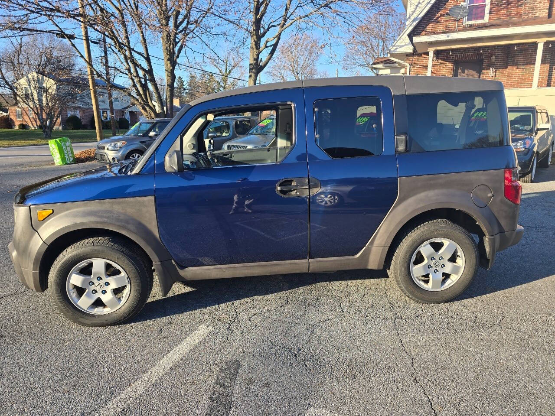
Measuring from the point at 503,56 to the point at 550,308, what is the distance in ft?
53.4

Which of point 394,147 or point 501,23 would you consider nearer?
point 394,147

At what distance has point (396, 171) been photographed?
10.1 feet

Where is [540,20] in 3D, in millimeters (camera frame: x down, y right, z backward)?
(-7474, 10481, -14305)

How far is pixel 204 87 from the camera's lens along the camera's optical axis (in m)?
54.7

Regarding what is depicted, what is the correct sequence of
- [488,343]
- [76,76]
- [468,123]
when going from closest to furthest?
[488,343] → [468,123] → [76,76]

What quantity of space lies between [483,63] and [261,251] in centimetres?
1739

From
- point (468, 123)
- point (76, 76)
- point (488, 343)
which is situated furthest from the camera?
point (76, 76)

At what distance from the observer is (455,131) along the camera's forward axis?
325 centimetres

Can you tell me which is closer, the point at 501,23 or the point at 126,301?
the point at 126,301

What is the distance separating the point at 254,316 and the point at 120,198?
1.52 m

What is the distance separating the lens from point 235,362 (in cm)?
258

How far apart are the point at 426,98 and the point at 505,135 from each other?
819 millimetres

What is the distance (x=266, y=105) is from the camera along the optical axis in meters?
3.09

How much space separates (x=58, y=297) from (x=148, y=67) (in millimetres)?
13828

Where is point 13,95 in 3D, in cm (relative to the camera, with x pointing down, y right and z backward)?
(-1096, -2575, -3497)

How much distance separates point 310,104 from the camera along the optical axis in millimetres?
3068

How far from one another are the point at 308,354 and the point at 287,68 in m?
42.3

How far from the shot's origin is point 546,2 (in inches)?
583

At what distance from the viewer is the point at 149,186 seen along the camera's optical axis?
9.62 ft

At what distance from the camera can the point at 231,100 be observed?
3.09 metres

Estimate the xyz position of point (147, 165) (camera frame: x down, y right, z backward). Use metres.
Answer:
(-0.35, -1.09, -2.99)

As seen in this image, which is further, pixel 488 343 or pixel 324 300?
pixel 324 300
